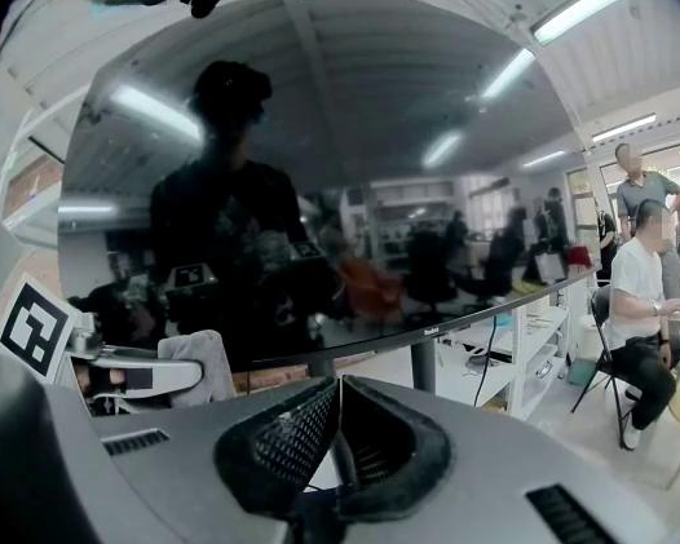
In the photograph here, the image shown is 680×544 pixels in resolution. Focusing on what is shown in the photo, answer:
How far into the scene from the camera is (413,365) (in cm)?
36.9

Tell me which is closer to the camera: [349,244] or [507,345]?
[349,244]

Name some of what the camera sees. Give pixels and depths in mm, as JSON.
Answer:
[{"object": "screen", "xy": [310, 206], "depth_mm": 213}]

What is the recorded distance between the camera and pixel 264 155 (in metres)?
0.206

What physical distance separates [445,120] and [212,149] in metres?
0.315

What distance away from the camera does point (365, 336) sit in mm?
219

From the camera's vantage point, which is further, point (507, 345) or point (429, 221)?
point (507, 345)

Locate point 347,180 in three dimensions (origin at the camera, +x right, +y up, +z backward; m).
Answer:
(0.008, 0.106, -0.216)

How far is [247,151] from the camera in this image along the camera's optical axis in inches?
8.02

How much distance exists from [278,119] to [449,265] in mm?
279

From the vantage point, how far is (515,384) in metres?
0.625

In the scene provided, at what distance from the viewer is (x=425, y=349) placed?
0.351 m

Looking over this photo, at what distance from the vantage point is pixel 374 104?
216mm

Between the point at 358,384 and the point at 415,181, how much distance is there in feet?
0.760

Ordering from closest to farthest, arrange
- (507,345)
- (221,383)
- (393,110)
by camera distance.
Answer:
(221,383)
(393,110)
(507,345)

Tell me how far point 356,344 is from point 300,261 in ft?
0.374

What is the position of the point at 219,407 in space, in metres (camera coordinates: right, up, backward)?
(-0.048, -0.052, -0.060)

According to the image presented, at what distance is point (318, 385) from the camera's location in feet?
0.298
